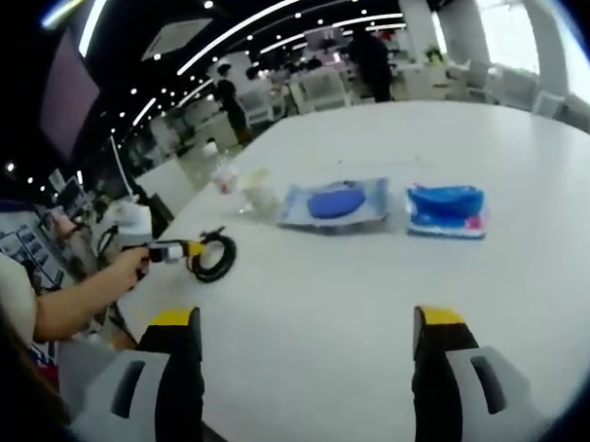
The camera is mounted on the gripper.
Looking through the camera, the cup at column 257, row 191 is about 0.4 m away.
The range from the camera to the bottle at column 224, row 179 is 0.4 m.
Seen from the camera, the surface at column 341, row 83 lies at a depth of 1.9 m.
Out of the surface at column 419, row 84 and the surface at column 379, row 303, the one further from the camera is the surface at column 419, row 84.
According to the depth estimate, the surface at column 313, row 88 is 2.1 m from the camera.
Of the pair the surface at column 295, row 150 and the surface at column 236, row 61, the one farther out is the surface at column 236, row 61.
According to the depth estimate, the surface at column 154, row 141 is 4.3 m from the camera.
